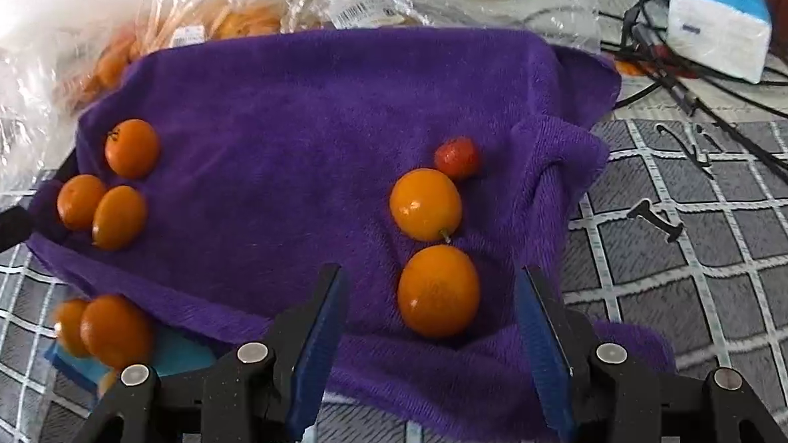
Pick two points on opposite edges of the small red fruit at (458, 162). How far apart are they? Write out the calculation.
Physical size ≈ 2.0 cm
Edges: (448, 141), (466, 178)
Size in pixels = √((466 − 448)² + (178 − 141)²) = 41 px
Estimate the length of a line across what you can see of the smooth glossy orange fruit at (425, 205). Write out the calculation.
Physical size ≈ 3.1 cm
Edges: (394, 221), (457, 190)
Size in pixels = √((457 − 394)² + (221 − 190)²) = 70 px
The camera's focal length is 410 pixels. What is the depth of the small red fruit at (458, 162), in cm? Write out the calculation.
Depth = focal length × physical size / size in pixels = 410 × 2.0 / 41 = 20.0 cm
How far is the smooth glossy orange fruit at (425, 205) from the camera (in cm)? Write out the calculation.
Depth = focal length × physical size / size in pixels = 410 × 3.1 / 70 = 18.2 cm
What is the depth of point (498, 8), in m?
0.308
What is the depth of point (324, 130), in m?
0.247
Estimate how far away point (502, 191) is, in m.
0.201
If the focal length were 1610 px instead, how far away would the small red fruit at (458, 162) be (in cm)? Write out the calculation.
Depth = focal length × physical size / size in pixels = 1610 × 2.0 / 41 = 78.5 cm
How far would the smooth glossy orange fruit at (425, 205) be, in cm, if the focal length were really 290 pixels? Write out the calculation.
Depth = focal length × physical size / size in pixels = 290 × 3.1 / 70 = 12.8 cm
